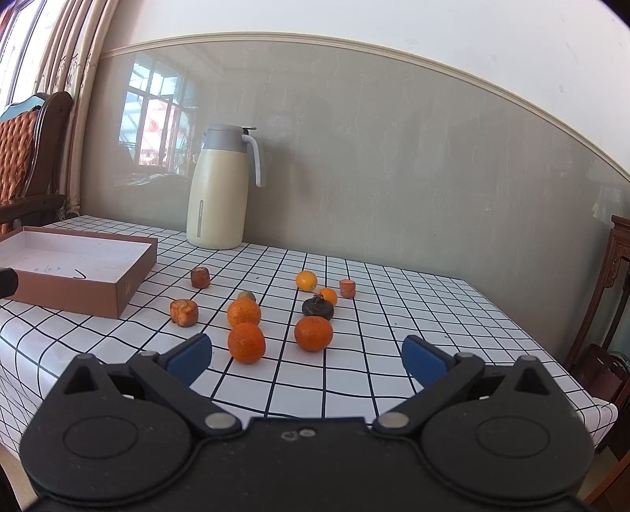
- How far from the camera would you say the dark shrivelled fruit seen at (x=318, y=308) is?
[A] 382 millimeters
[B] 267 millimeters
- A
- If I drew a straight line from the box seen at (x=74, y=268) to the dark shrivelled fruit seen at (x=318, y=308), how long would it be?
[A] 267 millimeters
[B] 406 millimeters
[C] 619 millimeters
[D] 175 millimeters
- B
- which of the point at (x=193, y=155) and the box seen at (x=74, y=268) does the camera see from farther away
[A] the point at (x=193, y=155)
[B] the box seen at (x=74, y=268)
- A
